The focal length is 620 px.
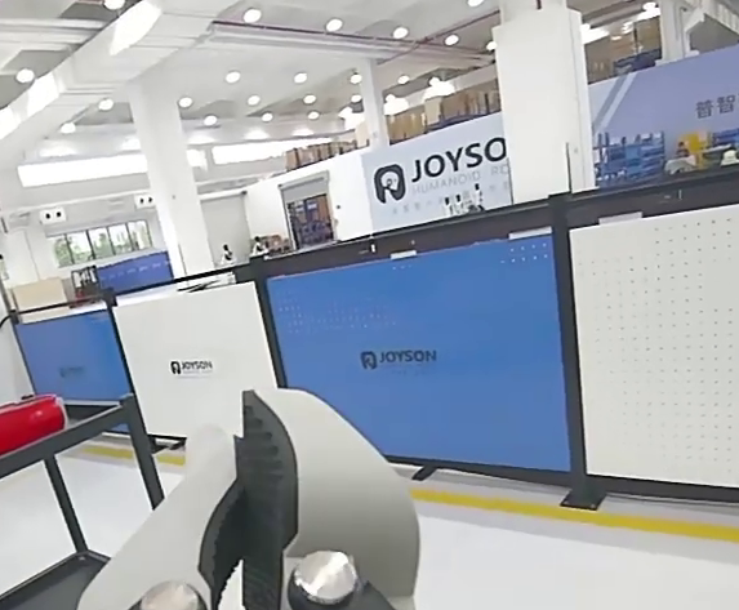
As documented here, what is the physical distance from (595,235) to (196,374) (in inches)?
83.24

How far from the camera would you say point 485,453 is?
2686mm

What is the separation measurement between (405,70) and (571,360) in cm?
603.0

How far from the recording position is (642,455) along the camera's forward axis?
2.375 metres

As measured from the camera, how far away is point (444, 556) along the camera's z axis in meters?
2.268

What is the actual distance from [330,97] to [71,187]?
9.729 feet

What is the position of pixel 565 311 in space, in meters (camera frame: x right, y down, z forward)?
(0.711, 0.054, 2.433)

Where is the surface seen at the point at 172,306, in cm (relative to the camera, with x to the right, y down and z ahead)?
(-108.1, 3.8, 336.8)

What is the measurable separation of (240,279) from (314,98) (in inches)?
175.86

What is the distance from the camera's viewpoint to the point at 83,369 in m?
3.678

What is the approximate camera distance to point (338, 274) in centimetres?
288.6

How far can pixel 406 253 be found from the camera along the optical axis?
106.60 inches

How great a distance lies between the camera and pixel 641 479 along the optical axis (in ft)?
7.820

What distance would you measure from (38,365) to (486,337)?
2.922 meters

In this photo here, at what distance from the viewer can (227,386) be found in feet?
10.832

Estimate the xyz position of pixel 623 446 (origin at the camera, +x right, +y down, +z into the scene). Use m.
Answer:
(0.934, 0.549, 2.403)

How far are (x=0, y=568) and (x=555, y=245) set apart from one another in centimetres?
257.3

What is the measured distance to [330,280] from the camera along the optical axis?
9.549 ft
